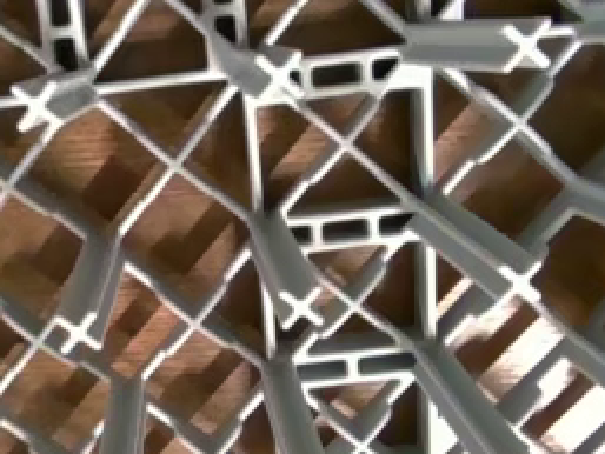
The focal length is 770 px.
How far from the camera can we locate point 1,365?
26.6 cm

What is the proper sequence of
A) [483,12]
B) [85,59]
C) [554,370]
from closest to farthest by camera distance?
[85,59] < [483,12] < [554,370]

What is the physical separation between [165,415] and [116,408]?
0.031m

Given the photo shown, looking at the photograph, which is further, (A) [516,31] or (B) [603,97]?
(B) [603,97]

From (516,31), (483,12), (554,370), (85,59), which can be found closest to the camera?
(516,31)

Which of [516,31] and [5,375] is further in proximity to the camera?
[5,375]

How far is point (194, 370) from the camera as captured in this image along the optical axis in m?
0.282

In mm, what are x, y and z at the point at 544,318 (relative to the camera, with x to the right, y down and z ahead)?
(82, 33, 282)

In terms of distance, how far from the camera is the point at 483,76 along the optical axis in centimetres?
26.7

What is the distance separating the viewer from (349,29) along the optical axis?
25.6cm

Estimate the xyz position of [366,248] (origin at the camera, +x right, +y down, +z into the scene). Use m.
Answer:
(0.020, 0.008, 0.270)

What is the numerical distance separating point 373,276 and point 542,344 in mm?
83

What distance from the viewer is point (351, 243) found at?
26.0cm

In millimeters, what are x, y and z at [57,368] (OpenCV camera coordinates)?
(-92, 53, 274)

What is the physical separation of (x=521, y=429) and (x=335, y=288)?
0.317 ft

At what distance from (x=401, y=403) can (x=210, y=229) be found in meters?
0.096

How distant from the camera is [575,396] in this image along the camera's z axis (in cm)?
30.8

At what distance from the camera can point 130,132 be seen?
23.8 cm

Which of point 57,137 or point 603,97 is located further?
point 603,97

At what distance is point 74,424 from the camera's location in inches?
10.99

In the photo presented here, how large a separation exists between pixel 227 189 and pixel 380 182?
0.168 feet

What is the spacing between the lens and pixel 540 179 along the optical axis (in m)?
0.283

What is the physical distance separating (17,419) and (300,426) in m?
0.110
